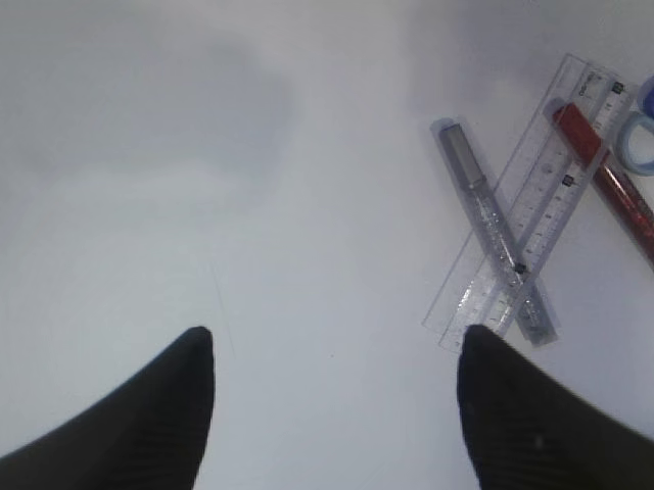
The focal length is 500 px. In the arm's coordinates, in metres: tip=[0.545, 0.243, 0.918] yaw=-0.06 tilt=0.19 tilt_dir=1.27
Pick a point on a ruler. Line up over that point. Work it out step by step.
Ruler: at (544, 183)
Going straight down, the gripper lands at: (320, 237)
Offset right in the picture ~ 0.117 m
Offset up in the picture ~ 0.028 m
Picture right, in the arm's axes = (cos(yaw), sin(yaw)) = (cos(-0.06), sin(-0.06)) = (0.998, -0.060)
Picture up, in the arm's axes = (-sin(yaw), cos(yaw)) = (0.060, 0.998)
Move = offset right * picture right + offset up * picture up = 0.117 * (0.998, -0.060) + 0.028 * (0.060, 0.998) = (0.118, 0.021) m
Target = tip + move = (0.545, 0.243) + (0.118, 0.021) = (0.663, 0.264) m
Length of the move = sqrt(0.118**2 + 0.021**2) = 0.120 m
Lined up before the move (within 0.02 m)? 0.120 >= 0.02, so no
